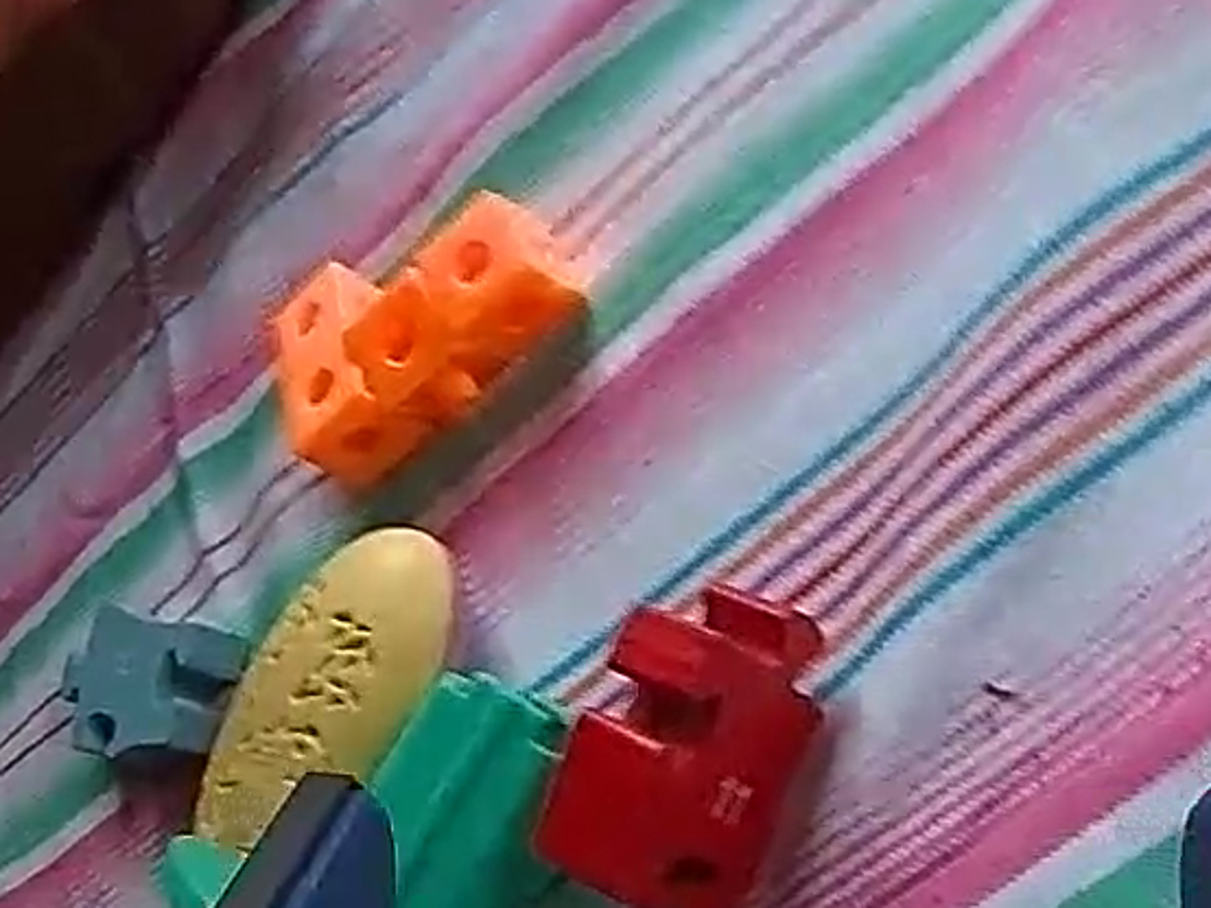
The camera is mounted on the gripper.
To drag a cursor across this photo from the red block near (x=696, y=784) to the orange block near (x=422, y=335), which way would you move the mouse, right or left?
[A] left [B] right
[A] left
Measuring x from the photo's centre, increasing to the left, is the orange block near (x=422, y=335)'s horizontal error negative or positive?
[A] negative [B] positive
[B] positive
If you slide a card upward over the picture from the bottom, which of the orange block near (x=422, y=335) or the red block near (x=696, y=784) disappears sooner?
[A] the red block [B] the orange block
[A] the red block
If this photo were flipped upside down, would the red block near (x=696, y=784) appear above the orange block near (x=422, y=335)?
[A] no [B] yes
[B] yes
